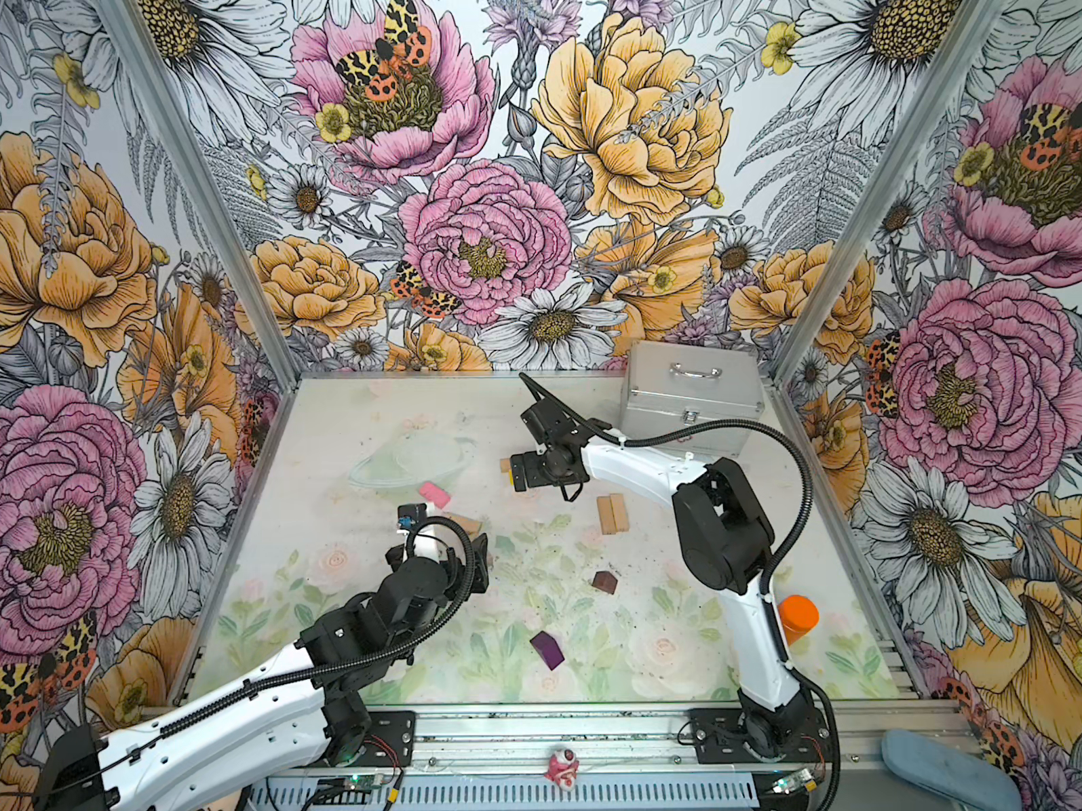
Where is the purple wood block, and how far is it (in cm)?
(547, 647), 83.0 cm
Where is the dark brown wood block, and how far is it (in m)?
(604, 580), 0.898 m
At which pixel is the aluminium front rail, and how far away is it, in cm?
(708, 751), 74.1 cm
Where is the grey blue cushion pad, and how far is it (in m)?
(934, 765), 0.710 m
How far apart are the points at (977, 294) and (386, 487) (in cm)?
103.0
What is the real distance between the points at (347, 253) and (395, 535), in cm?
56.6
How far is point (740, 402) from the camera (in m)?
0.976
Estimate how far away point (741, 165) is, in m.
0.906
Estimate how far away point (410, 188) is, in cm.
93.2
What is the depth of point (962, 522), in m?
0.780
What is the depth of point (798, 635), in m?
0.777
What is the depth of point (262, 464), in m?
1.135
